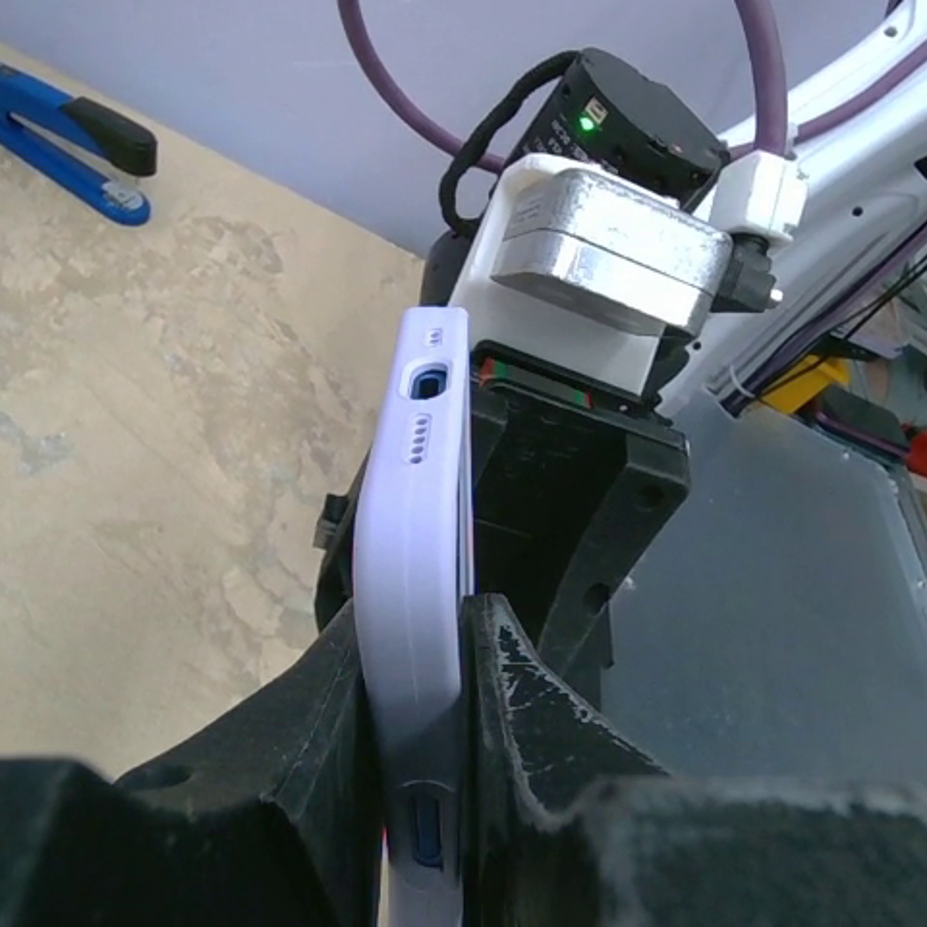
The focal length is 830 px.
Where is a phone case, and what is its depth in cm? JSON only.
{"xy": [410, 503], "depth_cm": 9.8}
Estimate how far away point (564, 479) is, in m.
0.22
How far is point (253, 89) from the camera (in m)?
0.68
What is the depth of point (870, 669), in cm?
72.4
